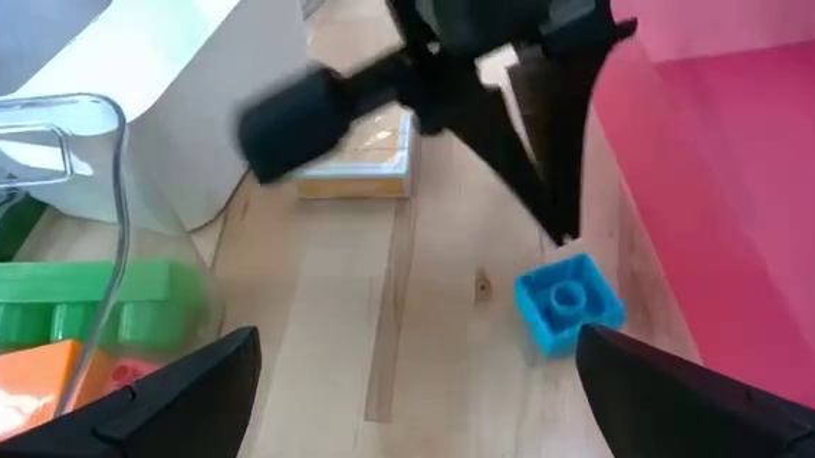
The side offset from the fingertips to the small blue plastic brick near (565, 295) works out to 6.5 centimeters to the right.
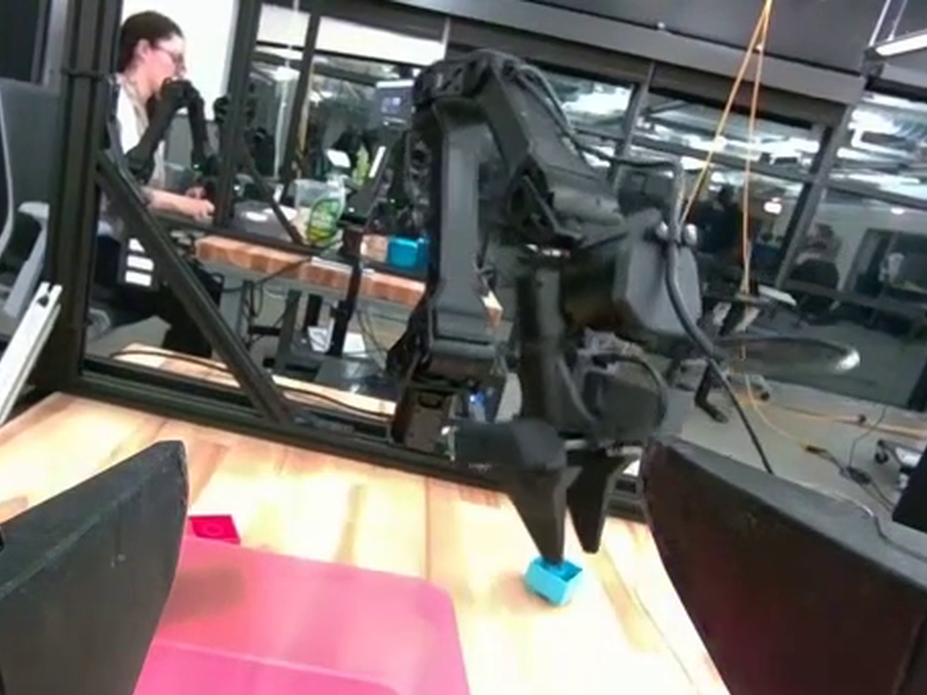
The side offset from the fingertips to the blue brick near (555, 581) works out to 12.6 centimeters to the right.
